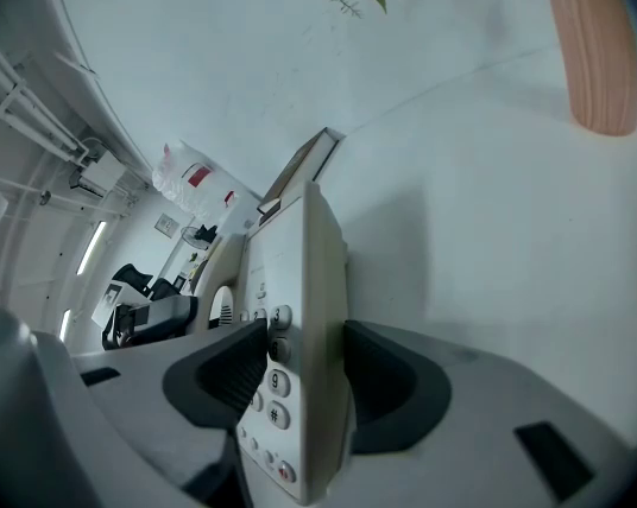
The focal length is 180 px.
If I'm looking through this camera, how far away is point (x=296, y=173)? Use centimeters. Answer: 33.2
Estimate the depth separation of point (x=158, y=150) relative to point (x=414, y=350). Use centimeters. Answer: 94.3
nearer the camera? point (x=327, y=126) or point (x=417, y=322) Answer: point (x=417, y=322)
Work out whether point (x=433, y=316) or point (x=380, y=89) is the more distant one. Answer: point (x=380, y=89)
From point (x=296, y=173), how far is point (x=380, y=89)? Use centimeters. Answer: 22.4
